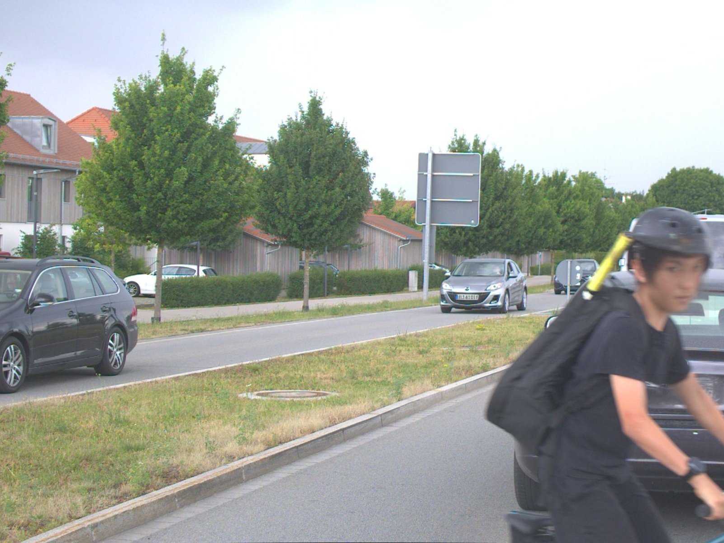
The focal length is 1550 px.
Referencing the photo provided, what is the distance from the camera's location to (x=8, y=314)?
1640cm

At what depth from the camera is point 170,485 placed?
9.48m

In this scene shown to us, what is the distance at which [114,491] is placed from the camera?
9197mm

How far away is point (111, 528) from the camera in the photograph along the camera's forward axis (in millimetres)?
8210

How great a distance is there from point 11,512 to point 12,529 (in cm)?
30

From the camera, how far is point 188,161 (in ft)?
125

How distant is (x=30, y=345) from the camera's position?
54.3 ft

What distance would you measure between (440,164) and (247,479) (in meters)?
51.3

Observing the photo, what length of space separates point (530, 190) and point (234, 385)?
185 ft

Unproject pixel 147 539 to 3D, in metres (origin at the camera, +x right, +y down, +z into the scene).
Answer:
(-1.16, 1.43, 8.33)

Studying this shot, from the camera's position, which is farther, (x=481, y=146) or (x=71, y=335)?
(x=481, y=146)

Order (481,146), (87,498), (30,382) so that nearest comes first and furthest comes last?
(87,498)
(30,382)
(481,146)

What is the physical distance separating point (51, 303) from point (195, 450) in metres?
6.47

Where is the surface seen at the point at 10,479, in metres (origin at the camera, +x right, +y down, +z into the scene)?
(-2.22, 1.31, 9.79)

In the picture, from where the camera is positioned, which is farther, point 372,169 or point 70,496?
point 372,169

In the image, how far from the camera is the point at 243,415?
541 inches

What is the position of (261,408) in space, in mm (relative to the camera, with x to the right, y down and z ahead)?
(-923, 1247, 14189)

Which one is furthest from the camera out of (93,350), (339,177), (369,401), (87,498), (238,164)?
(339,177)

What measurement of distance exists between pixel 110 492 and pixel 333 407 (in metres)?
5.14

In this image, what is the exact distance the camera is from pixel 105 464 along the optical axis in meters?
10.5

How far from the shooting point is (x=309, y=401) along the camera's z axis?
15.3 m

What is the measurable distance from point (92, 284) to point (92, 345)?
30.9 inches

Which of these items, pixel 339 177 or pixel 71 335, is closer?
pixel 71 335
